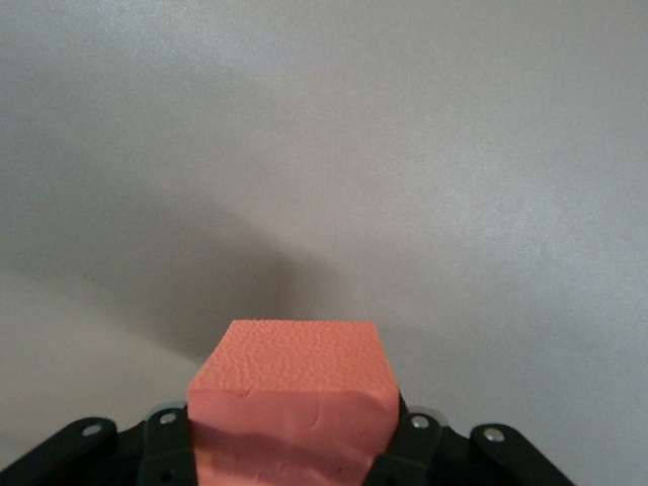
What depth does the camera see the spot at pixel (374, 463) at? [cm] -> approx. 8.7 cm
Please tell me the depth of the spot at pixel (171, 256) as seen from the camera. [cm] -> approx. 21.4 cm
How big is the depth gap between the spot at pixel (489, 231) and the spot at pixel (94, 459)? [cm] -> approx. 11.5 cm
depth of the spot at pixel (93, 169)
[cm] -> approx. 20.3 cm
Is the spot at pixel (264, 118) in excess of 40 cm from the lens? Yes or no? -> no
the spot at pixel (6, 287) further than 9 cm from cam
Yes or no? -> yes
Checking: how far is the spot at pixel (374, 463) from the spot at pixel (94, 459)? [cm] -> approx. 6.9 cm
